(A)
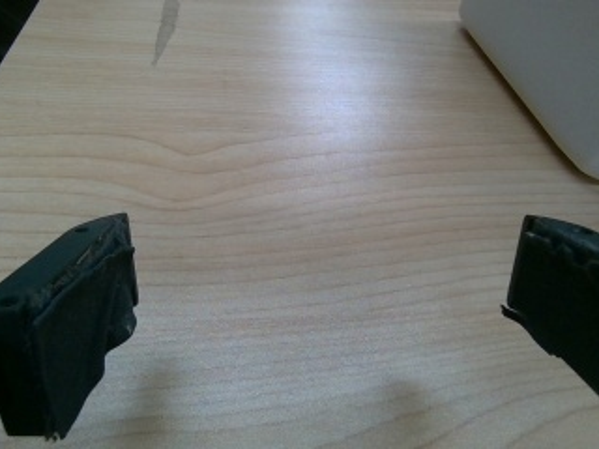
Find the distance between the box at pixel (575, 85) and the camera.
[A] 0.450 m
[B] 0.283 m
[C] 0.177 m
C

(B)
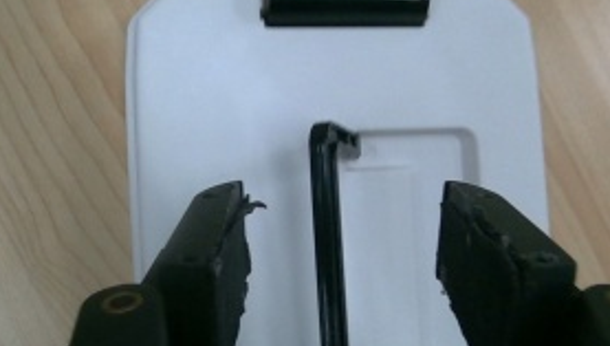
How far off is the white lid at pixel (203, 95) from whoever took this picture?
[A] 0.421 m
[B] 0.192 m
B

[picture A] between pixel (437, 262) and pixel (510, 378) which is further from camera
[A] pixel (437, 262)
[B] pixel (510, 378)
A

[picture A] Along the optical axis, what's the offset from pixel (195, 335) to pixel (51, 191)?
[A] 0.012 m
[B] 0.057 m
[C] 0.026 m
C

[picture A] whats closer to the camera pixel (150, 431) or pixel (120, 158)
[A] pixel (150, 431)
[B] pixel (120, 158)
A

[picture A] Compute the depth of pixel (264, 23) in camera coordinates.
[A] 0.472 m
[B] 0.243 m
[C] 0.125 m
B

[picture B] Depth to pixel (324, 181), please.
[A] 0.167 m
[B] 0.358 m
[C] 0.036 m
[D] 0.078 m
A

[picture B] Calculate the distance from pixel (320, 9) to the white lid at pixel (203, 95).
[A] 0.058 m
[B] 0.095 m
A

